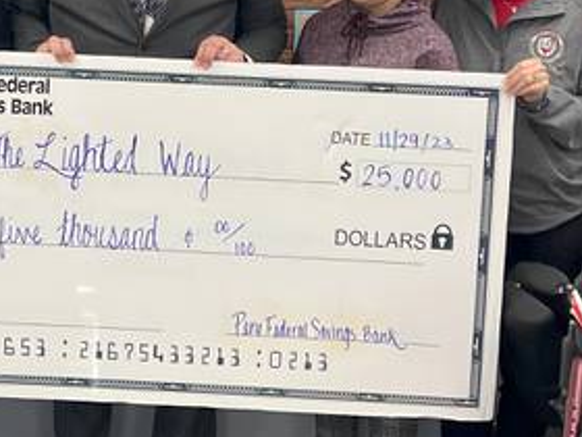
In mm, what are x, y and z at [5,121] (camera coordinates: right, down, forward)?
(-619, -209, 2755)

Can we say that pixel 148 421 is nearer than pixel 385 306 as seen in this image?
No

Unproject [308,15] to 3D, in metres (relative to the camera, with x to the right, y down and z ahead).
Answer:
(0.04, -0.52, 3.34)

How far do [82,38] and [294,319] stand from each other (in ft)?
2.59

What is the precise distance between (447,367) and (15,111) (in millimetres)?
1096

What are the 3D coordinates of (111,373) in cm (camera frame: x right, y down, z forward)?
(-40, 34, 286)

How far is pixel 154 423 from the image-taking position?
10.7ft

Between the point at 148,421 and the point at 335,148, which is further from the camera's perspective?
the point at 148,421

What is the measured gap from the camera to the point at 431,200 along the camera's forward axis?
2844 millimetres

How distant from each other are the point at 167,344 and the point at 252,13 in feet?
2.56

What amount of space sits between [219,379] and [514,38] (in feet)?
3.31

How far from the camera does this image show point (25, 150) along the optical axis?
2771mm

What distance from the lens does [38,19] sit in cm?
297

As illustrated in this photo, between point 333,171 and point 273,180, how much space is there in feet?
0.43

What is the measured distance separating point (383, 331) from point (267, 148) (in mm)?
478

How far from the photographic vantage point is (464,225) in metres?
2.86

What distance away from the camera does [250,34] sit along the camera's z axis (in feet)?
9.79

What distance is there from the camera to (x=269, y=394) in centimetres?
290

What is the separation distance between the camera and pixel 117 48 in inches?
113

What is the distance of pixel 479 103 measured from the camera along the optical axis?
2.81 m
